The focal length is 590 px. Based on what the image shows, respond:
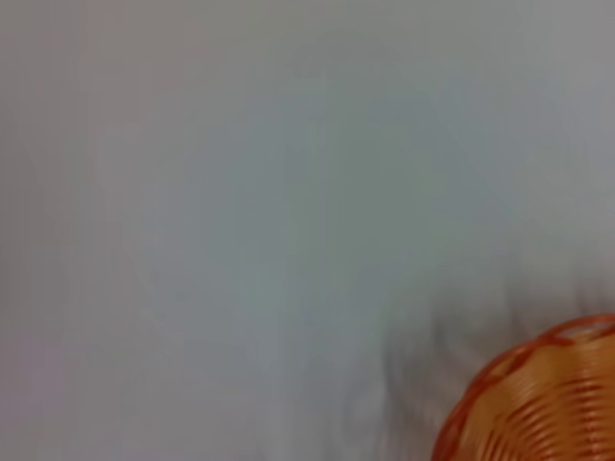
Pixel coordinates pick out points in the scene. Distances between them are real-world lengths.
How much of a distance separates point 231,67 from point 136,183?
60 mm

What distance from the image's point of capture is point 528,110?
10.08 inches

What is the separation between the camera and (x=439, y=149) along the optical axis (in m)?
0.247

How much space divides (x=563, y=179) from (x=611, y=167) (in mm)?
23

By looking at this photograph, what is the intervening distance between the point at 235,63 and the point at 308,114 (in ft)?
0.117

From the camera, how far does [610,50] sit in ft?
0.884

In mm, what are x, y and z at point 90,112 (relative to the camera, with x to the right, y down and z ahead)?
(-86, -50, 237)

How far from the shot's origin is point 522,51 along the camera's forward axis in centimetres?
26.4

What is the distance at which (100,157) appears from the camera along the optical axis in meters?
0.234

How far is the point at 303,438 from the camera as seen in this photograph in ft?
0.710

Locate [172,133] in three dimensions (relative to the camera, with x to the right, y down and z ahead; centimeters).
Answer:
(-5.3, -4.1, 23.3)

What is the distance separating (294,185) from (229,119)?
3.7cm

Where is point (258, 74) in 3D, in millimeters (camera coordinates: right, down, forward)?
(-19, -66, 239)

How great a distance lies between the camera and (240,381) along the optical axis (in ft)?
0.719

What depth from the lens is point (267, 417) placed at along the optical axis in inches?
8.55

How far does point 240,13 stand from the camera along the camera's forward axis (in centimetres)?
24.2

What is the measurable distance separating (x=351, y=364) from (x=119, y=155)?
4.80 inches

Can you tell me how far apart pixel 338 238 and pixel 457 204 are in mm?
52
